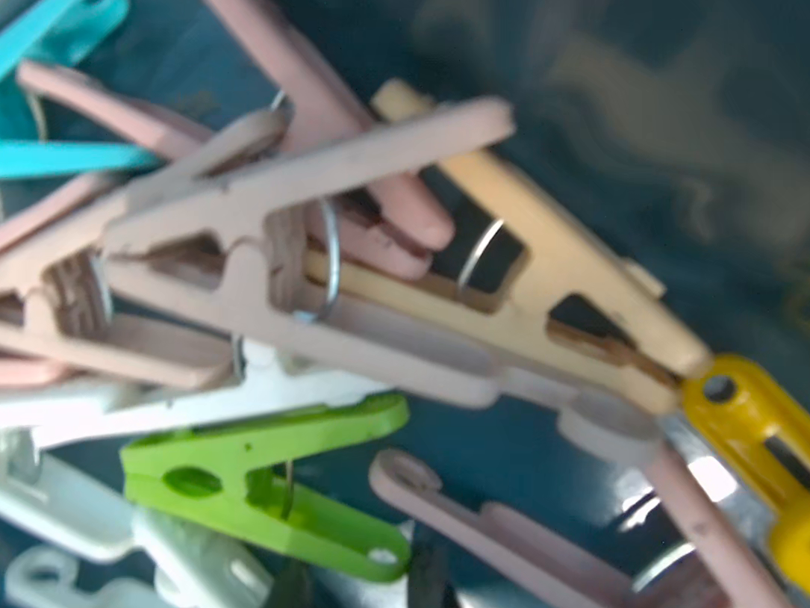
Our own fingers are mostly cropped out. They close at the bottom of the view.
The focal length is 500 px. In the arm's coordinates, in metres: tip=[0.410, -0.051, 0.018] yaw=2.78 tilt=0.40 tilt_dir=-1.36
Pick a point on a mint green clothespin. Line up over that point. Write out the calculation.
Mint green clothespin: pixel (201, 476)
Where the gripper would land: (349, 575)
Offset right in the image ≈ -0.025 m
Offset up in the image ≈ 0.019 m
Image right, in the arm's axes = (cos(yaw), sin(yaw)) = (cos(2.78), sin(2.78)) = (-0.935, 0.354)
Image up, in the arm's axes = (-sin(yaw), cos(yaw)) = (-0.354, -0.935)
Move = offset right × image right + offset up × image up = -0.025 × (-0.935, 0.354) + 0.019 × (-0.354, -0.935) = (0.017, -0.027) m
Target = tip + move = (0.410, -0.051) + (0.017, -0.027) = (0.427, -0.078) m
Distance to move = √(0.017² + (-0.027)²) = 0.032 m
Already lined up (within 0.02 m)? 0.032 ≥ 0.02, so no
